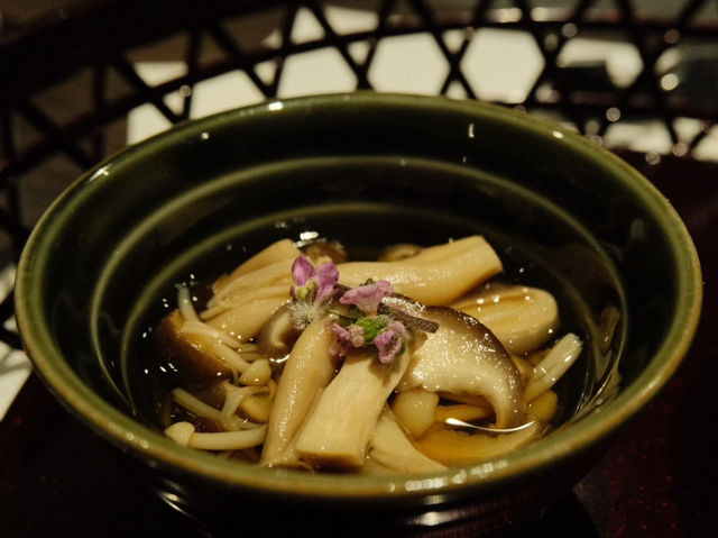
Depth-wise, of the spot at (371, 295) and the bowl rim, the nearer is the bowl rim.
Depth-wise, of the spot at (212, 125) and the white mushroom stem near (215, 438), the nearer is the white mushroom stem near (215, 438).
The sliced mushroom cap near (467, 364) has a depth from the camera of 22.7 cm.
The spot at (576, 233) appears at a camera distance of 24.8 cm.
